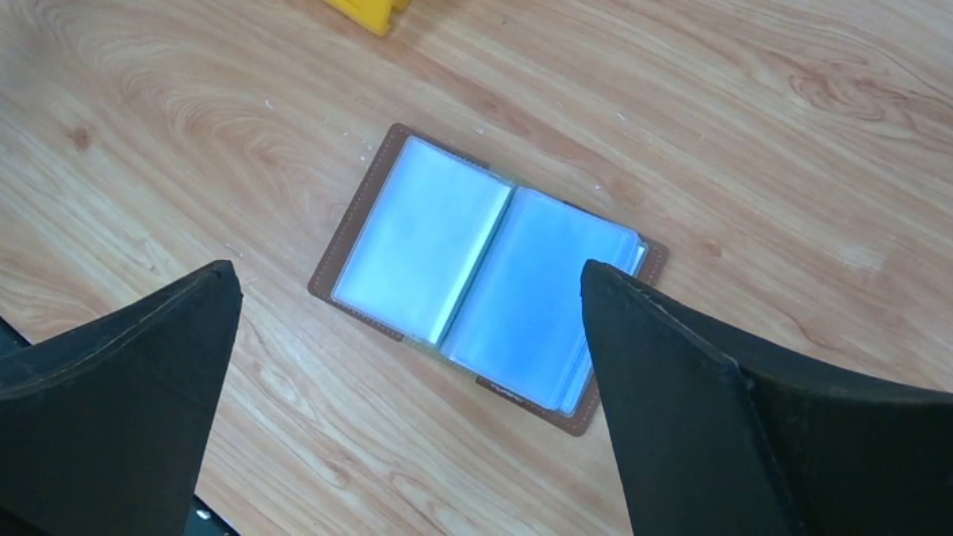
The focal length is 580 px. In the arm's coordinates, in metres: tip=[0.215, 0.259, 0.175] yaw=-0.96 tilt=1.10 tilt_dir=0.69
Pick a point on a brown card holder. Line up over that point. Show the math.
Brown card holder: at (573, 424)
Where the gripper would land: (450, 305)
Error right in the picture ≈ 0.057 m
Error up in the picture ≈ -0.058 m
Picture right, in the arm's axes = (cos(yaw), sin(yaw)) = (cos(-0.96), sin(-0.96)) = (0.574, -0.819)
Picture up, in the arm's axes = (-sin(yaw), cos(yaw)) = (0.819, 0.574)
Move = error right * picture right + error up * picture up = 0.057 * (0.574, -0.819) + (-0.058) * (0.819, 0.574) = (-0.015, -0.080) m
Target = tip + move = (0.215, 0.259) + (-0.015, -0.080) = (0.200, 0.179) m
Distance to move = sqrt((-0.015)^2 + (-0.080)^2) = 0.081 m
Lined up before the move (within 0.02 m)? 0.081 >= 0.02, so no
